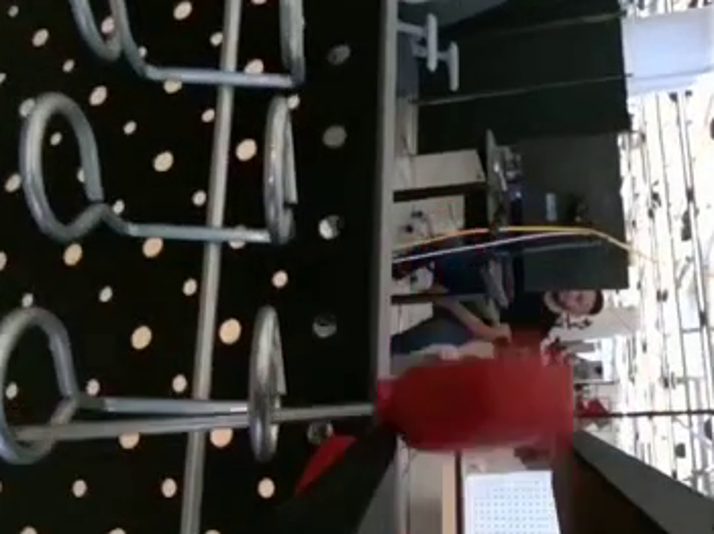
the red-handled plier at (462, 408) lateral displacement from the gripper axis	4 mm left
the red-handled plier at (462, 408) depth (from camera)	99 mm
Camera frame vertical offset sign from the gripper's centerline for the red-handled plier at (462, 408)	up
